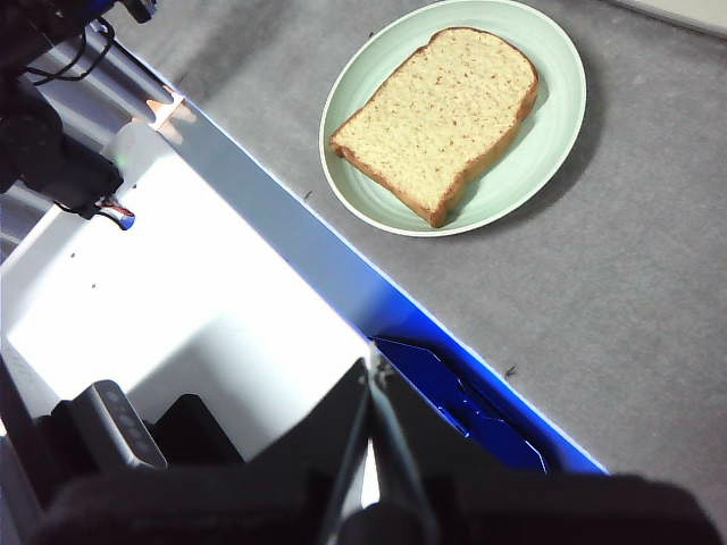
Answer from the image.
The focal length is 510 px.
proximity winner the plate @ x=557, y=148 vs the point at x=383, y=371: the point at x=383, y=371
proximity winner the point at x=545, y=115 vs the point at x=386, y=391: the point at x=386, y=391
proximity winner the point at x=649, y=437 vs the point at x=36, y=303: the point at x=649, y=437
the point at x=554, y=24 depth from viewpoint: 36.8 centimetres
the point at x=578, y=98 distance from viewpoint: 34.8 centimetres
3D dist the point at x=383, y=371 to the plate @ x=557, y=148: 29.1 centimetres
